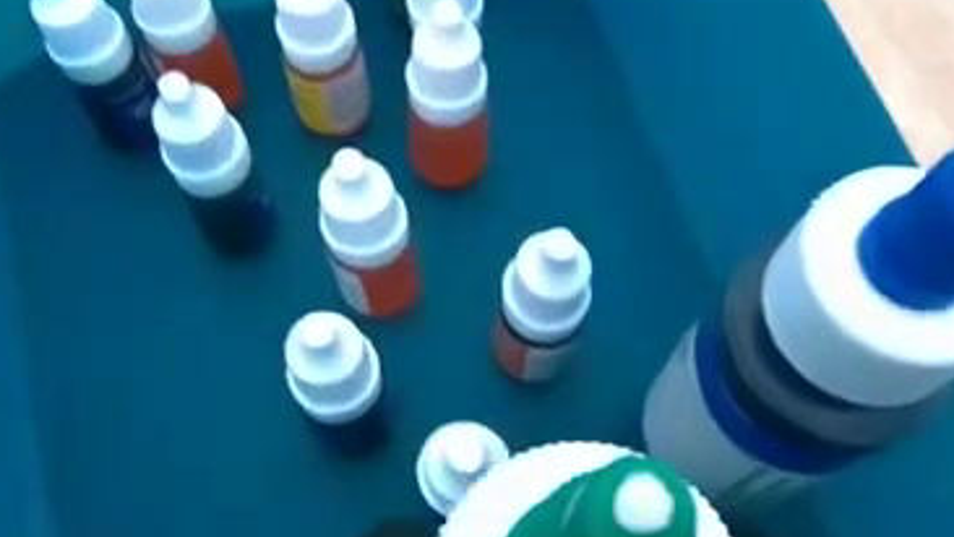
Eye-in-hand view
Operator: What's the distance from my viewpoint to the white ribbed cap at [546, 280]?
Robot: 15.9cm
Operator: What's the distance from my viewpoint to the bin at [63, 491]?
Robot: 19.3cm
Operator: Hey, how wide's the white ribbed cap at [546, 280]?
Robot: 1.7cm
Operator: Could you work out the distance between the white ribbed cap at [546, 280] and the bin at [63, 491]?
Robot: 12.1cm
